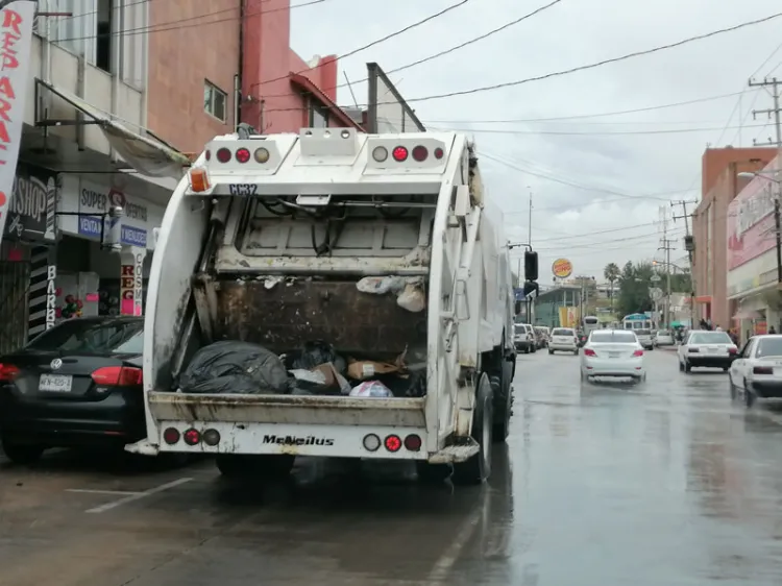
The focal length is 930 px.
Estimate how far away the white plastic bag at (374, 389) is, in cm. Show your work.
Endpoints: (349, 394), (393, 394)
Physical size ≈ 35.5 cm
Size in the image = 393 - 349 = 44 px
Distance = focal length × physical size / size in the image = 930 × 35.5 / 44 = 750.3 cm
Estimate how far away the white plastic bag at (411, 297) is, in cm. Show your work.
Endpoints: (411, 282), (411, 312)
Physical size ≈ 24.0 cm
Size in the image = 312 - 282 = 30 px
Distance = focal length × physical size / size in the image = 930 × 24.0 / 30 = 744.0 cm
